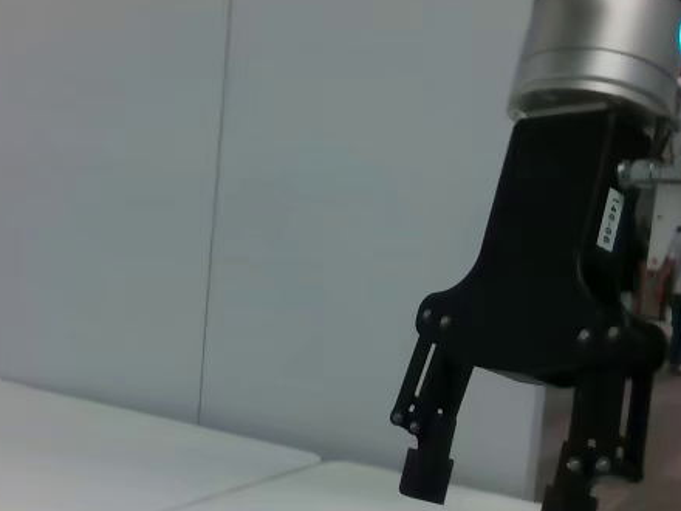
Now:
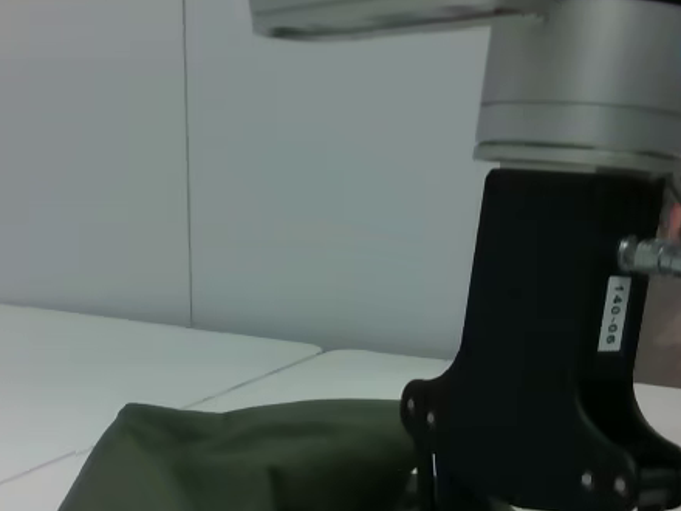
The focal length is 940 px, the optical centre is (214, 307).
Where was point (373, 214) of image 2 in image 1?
[380, 334]
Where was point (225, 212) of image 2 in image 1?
[239, 318]
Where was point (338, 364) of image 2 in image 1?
[335, 476]
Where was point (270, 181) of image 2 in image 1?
[285, 293]
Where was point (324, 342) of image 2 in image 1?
[323, 452]
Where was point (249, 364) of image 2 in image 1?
[250, 468]
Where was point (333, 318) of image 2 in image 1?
[334, 429]
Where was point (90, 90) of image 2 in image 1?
[124, 192]
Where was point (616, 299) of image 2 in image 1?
moved
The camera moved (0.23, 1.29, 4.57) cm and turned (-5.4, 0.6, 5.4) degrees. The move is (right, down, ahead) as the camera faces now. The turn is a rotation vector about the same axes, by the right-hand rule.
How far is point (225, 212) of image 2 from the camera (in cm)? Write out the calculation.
Match in image 1: (239, 318)
Lens distortion: small
With the camera's turn undone = (239, 318) rotated by (5.4, -0.6, -5.4) degrees = (226, 227)
Shift in y = 227 - 212 = 15 px
Pixels from centre = 227 - 307 = -80 px
Depth = (focal length * move down - pixels from centre * move ahead) / shift = (940 * 1.29 - (-80) * 4.57) / 15 = (1212.6 - (-365.6)) / 15 = 1578.2 / 15 = 105.2 cm
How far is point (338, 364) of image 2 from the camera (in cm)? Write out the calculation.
Match in image 1: (335, 476)
Lens distortion: small
With the camera's turn undone = (335, 476) rotated by (5.4, -0.6, -5.4) degrees = (335, 374)
Shift in y = 374 - 364 = 10 px
Pixels from centre = 374 - 307 = 67 px
Depth = (focal length * move down - pixels from centre * move ahead) / shift = (940 * 1.29 - 67 * 4.57) / 10 = (1212.6 - 306.19) / 10 = 906.41 / 10 = 90.6 cm
